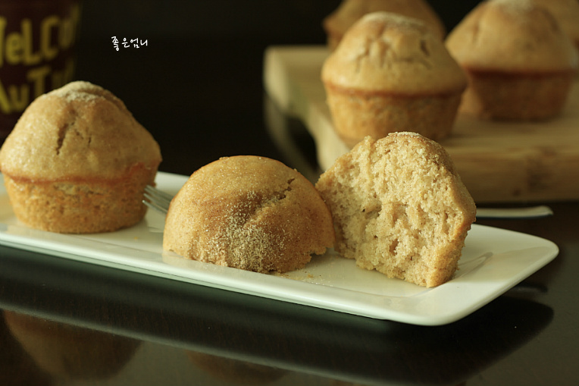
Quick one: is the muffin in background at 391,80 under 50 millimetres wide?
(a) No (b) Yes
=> a
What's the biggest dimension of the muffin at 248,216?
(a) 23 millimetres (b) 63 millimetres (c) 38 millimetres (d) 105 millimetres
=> b
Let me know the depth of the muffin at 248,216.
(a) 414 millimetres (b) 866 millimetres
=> a
